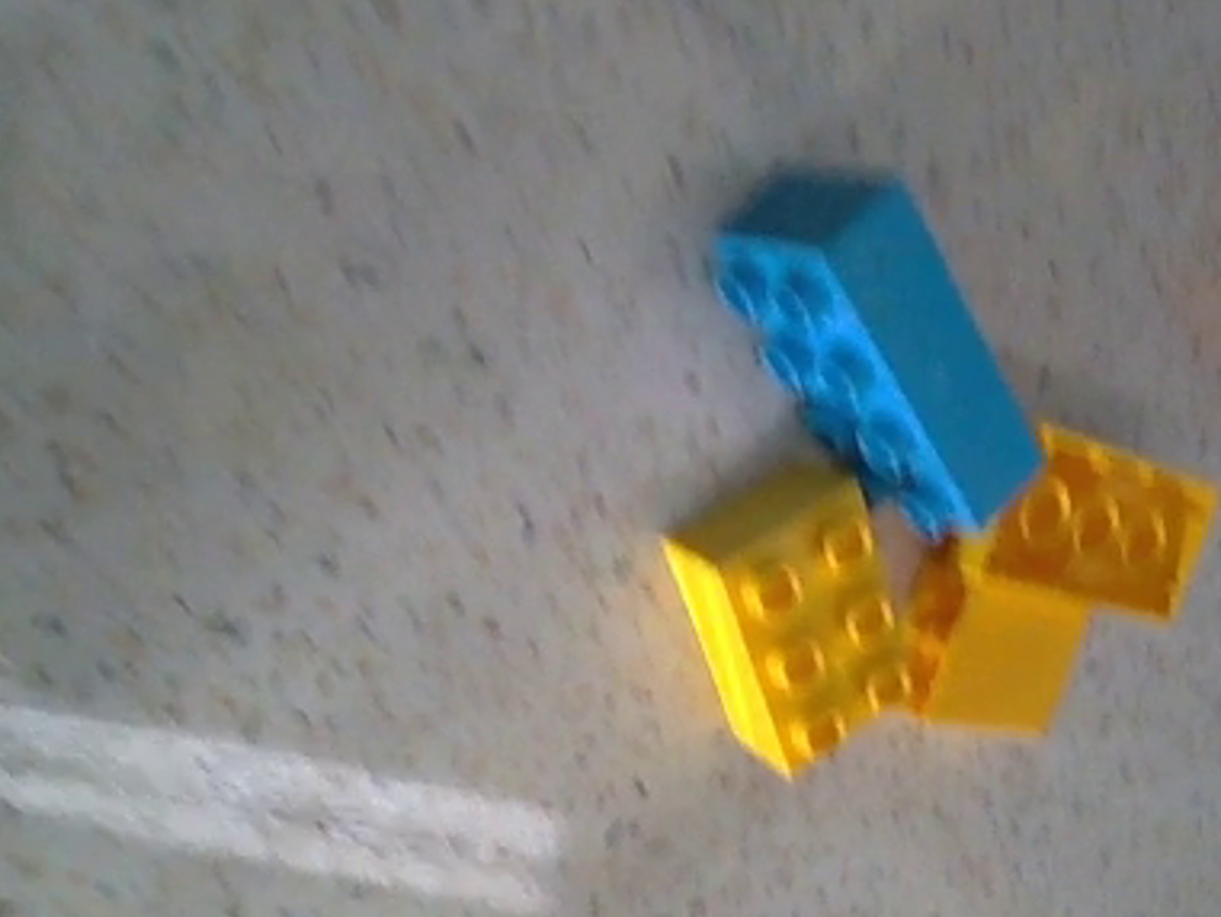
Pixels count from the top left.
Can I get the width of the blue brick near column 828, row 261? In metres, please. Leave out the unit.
0.034

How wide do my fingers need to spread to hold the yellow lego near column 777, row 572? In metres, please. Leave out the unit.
0.035

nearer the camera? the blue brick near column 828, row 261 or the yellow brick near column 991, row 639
blue brick

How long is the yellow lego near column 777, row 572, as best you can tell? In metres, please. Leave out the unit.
0.049

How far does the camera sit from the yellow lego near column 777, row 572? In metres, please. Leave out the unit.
0.212

